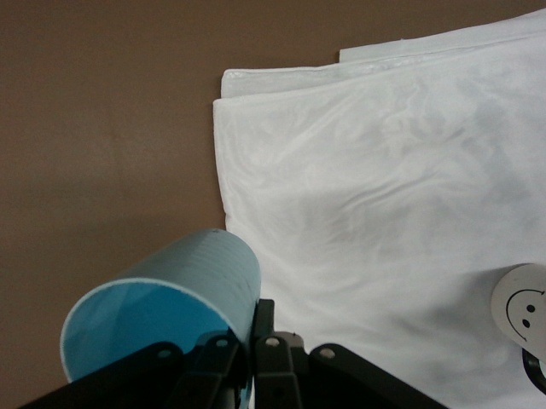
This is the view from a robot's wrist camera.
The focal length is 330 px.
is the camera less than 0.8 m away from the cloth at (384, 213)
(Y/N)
Y

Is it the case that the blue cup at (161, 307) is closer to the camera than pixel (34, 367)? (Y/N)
Y

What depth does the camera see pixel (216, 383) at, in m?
0.085 m

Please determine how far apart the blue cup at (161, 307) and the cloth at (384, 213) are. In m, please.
0.244 m

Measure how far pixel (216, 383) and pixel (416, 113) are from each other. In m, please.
0.319 m

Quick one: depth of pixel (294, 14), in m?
0.319 m

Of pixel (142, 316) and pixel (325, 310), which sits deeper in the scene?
pixel (325, 310)

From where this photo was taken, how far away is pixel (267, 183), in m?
0.343 m

